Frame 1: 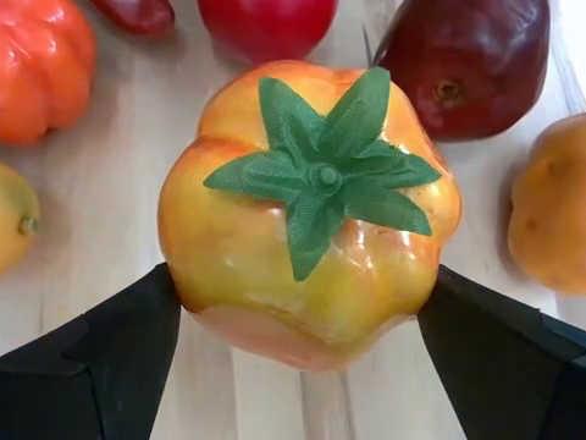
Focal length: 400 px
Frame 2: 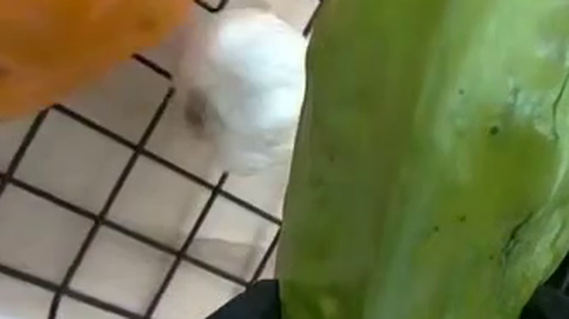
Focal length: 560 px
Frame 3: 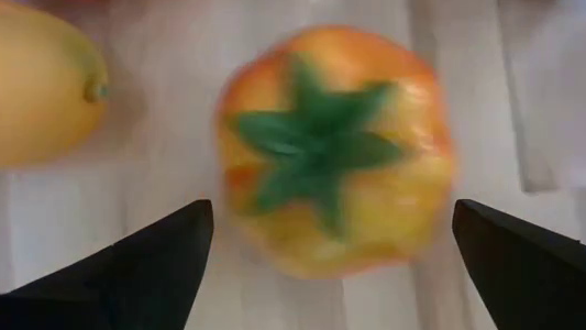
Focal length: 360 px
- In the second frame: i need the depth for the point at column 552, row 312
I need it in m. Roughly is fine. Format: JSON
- {"value_m": 0.08}
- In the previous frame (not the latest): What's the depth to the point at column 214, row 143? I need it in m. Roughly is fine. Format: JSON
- {"value_m": 0.20}
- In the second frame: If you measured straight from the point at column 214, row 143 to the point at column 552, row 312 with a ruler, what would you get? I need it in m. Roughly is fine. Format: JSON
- {"value_m": 0.14}
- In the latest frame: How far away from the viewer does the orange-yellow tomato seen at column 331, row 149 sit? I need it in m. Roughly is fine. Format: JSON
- {"value_m": 0.09}
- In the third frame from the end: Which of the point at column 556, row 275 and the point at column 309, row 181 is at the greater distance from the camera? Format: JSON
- {"value": "point at column 556, row 275"}
